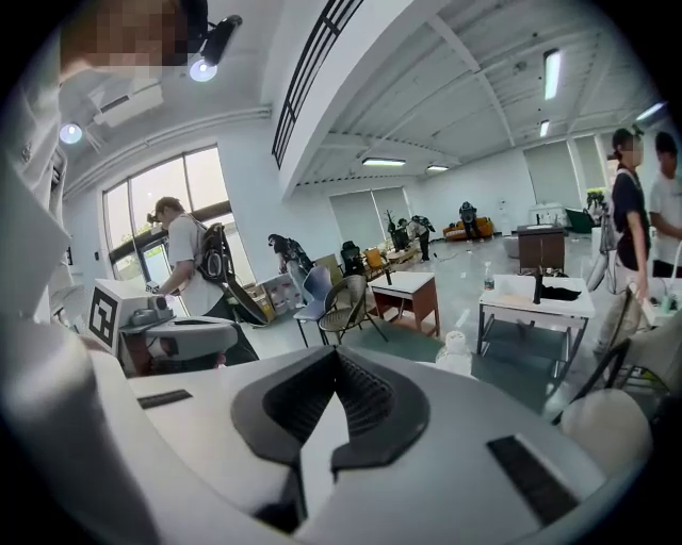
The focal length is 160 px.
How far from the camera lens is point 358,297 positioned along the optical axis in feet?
4.711

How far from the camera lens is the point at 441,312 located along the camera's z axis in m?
2.016

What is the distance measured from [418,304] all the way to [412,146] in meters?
3.522

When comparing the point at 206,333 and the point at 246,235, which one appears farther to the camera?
the point at 246,235

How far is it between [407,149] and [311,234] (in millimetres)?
3096

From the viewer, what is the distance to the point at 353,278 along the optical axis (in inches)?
61.23

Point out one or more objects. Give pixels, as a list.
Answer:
- small lamp (200, 69)

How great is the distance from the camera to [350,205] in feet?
15.094

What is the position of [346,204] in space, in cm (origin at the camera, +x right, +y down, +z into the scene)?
(20.2, -186.9, 454.8)

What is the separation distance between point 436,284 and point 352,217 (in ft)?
9.754

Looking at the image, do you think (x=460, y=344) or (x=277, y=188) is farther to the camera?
(x=277, y=188)

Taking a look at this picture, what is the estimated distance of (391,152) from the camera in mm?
3097

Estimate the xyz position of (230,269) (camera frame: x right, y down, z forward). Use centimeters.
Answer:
(-80.0, 1.3, 104.6)

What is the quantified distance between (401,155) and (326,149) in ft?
6.732

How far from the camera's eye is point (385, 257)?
427.7 cm

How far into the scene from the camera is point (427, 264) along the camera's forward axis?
3.937m

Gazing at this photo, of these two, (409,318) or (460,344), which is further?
(409,318)

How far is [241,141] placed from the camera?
9.784ft
